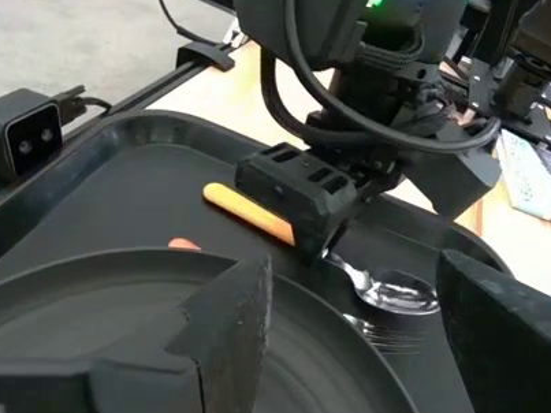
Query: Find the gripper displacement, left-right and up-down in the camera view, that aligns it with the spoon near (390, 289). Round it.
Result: Move the gripper 0.04 metres to the right and 0.13 metres down.
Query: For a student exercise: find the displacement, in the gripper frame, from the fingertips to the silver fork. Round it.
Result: I'd say 0.04 metres to the right, 0.14 metres down and 0.15 metres forward.
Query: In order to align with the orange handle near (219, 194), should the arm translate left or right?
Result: My answer: left.
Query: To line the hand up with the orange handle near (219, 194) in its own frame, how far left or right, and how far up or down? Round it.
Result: To center the orange handle near (219, 194) on the tool axis, the gripper moves 0.09 metres to the left and 0.07 metres down.
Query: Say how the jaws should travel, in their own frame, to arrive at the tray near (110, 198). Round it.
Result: The hand-frame displacement from the fingertips to the tray near (110, 198) is 0.16 metres to the left, 0.06 metres down and 0.19 metres forward.
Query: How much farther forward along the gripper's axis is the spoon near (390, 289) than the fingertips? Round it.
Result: Approximately 0.18 metres.
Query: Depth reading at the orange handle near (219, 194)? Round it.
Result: The orange handle near (219, 194) sits about 0.34 metres away.
